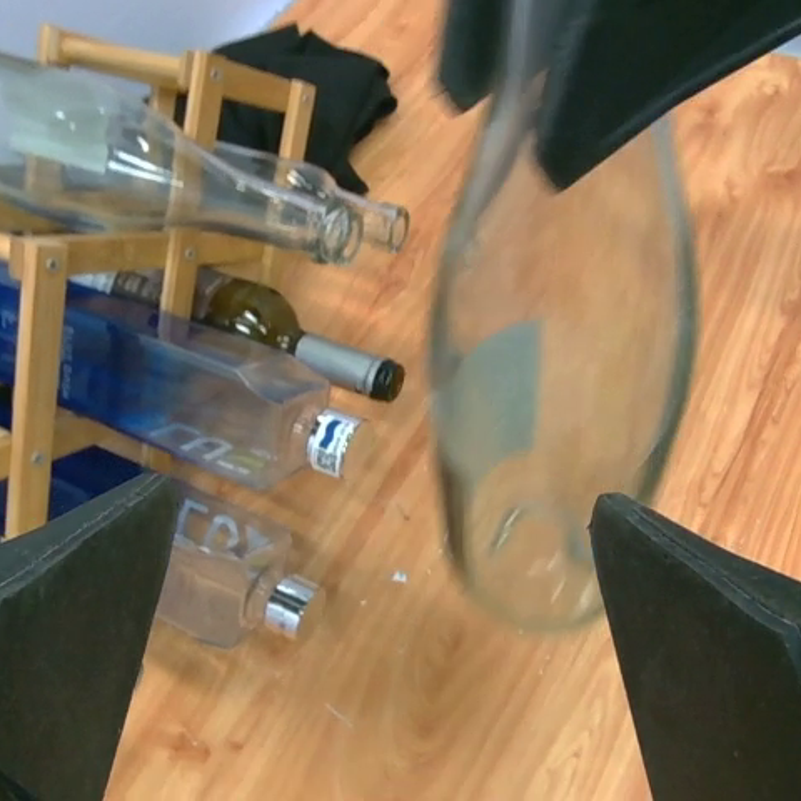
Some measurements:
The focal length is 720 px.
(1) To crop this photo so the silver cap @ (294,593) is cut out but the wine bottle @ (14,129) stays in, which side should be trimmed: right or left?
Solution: right
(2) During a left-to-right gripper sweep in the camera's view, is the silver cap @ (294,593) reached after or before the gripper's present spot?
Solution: before
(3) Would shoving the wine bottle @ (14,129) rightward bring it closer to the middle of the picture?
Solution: yes
